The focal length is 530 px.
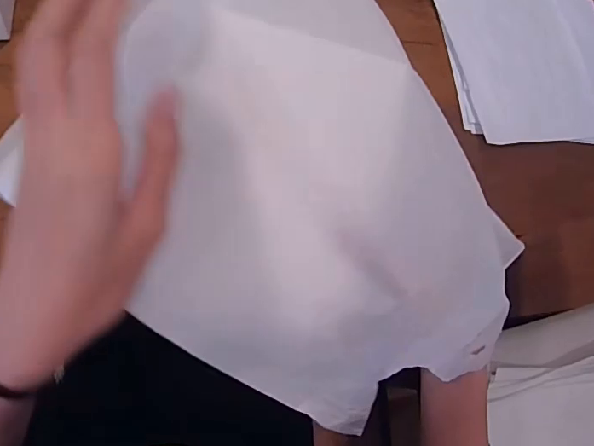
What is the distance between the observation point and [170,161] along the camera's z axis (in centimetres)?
20.9

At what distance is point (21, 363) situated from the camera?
0.648 feet

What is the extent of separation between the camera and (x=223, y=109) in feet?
0.828

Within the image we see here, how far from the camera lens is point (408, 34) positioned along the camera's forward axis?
19.68 inches

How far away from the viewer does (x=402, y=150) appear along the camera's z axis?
29.2 cm

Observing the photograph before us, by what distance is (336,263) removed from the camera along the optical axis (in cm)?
29.4

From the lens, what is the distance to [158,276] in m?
0.258

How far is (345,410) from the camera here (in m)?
0.352
